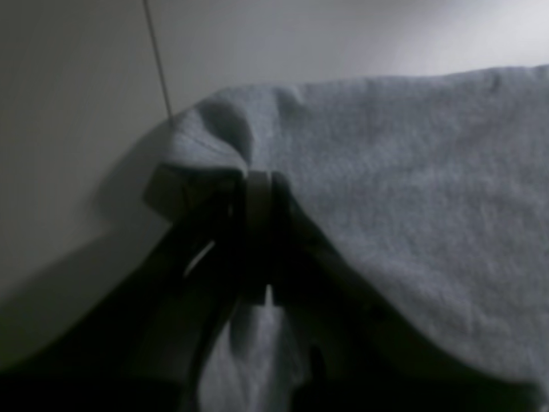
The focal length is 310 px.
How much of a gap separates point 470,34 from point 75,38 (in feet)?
0.577

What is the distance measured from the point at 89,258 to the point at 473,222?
16.7 centimetres

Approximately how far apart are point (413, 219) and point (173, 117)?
111mm

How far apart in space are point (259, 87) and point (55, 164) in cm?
7.9

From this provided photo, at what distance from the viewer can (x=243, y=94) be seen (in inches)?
4.67

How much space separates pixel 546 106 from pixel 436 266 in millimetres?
109

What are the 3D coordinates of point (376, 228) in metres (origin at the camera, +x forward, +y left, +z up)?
(0.135, -0.042, -0.009)

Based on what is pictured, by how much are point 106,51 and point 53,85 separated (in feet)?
0.071

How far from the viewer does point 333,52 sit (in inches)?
5.30

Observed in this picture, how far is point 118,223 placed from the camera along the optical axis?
4.24 inches

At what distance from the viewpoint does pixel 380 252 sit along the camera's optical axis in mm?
134

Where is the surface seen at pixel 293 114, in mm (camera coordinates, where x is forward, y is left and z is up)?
(125, -7, 36)

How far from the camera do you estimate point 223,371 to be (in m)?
0.112

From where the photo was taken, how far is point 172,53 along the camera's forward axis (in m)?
0.114

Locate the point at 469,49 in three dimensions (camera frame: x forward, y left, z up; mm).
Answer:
(159, -95, 76)

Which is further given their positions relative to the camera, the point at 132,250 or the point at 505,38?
the point at 505,38

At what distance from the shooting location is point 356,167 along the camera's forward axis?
5.27 inches

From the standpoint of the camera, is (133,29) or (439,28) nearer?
(133,29)

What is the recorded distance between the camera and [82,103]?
0.104 meters

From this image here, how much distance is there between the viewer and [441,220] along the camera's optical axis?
14.9cm
